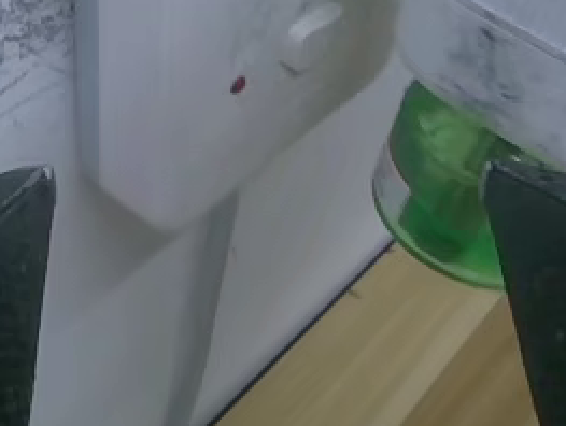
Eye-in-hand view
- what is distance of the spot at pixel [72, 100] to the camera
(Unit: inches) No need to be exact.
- ~6 in
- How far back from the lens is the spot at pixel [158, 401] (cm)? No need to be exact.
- ~32 cm
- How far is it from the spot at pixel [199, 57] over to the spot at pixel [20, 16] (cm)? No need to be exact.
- ~3 cm
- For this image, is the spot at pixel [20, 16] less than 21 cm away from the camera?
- yes
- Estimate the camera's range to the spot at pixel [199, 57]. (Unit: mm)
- ~151 mm
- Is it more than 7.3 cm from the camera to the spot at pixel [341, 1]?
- yes
